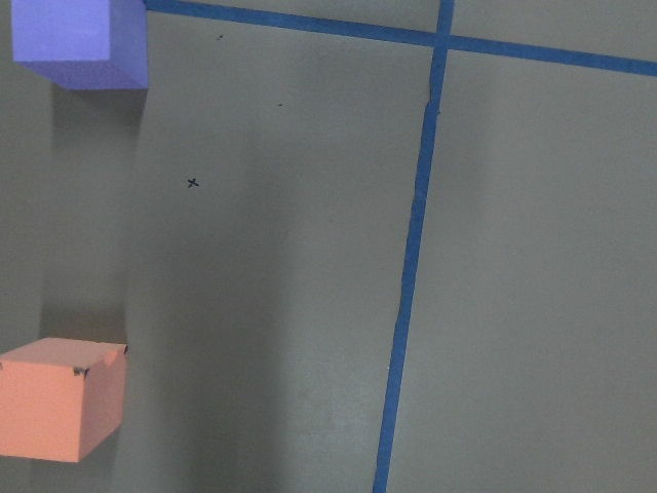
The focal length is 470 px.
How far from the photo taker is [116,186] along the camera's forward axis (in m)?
0.346

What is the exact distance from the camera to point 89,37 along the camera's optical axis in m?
0.283

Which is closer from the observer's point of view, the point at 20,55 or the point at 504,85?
the point at 20,55

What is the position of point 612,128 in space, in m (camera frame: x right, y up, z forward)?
(0.205, 0.084, 0.344)

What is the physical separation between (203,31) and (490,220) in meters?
0.248

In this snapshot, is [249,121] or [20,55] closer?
[20,55]

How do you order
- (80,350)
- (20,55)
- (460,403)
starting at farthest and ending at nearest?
(460,403) > (80,350) > (20,55)

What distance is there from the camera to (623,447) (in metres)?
0.353

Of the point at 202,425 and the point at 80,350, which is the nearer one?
the point at 80,350

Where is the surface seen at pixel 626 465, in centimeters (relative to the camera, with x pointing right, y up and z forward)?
(22.2, -16.5, 35.4)

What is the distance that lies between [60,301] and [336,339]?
205 millimetres

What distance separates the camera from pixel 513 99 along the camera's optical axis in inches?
13.51

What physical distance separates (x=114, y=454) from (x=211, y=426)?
0.076 meters

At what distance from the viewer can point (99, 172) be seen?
1.133 ft

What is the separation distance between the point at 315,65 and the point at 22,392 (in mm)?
288

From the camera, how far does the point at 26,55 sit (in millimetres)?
284

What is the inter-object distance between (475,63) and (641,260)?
188 millimetres

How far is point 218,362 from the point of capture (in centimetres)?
35.0

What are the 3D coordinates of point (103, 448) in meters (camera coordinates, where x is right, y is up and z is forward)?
(-0.169, -0.152, 0.353)

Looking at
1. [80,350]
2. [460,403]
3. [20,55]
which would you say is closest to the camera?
[20,55]

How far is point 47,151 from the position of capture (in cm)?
34.5

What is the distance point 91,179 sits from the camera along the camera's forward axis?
0.345 metres

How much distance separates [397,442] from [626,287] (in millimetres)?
204
